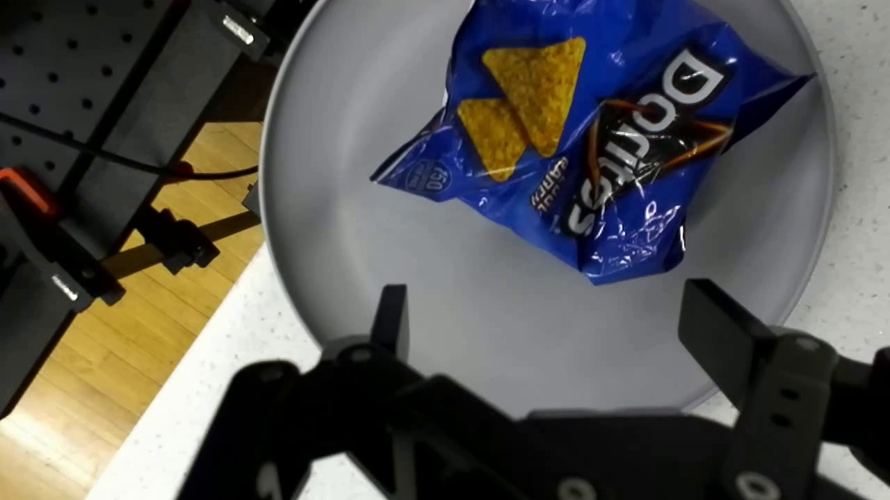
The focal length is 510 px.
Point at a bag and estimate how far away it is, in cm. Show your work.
Pixel: (612, 77)
Opposite edges: (453, 44), (697, 187)
Size in pixels = sqrt((697 - 453)^2 + (187 - 44)^2) = 283 px
Real size ≈ 11.4 cm
Distance from the camera = focal length * real size / size in pixels = 510 * 11.4 / 283 = 20.5 cm
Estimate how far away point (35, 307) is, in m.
0.373
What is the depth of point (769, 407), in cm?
8.5
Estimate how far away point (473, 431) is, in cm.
8.2
